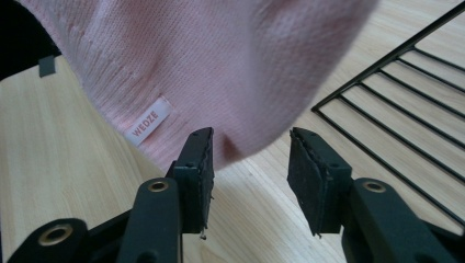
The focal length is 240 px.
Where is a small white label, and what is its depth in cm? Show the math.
Pixel: (157, 112)
Edges: (129, 140), (167, 102)
Span in pixels = sqrt((167 - 129)**2 + (140 - 102)**2) = 54 px
True span ~ 3.7 cm
Depth = focal length * true span / span in pixels = 240 * 3.7 / 54 = 16.4 cm
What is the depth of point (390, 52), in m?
0.275
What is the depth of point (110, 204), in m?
0.201
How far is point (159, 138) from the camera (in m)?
0.160
